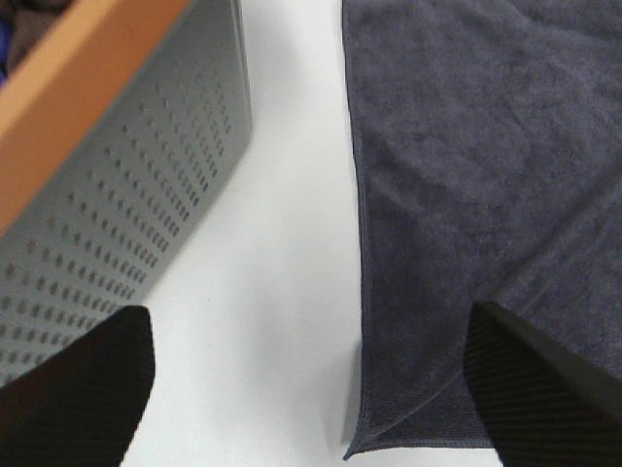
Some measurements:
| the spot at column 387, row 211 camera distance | 12.8in |
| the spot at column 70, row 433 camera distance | 3.2in |
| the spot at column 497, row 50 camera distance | 14.4in |
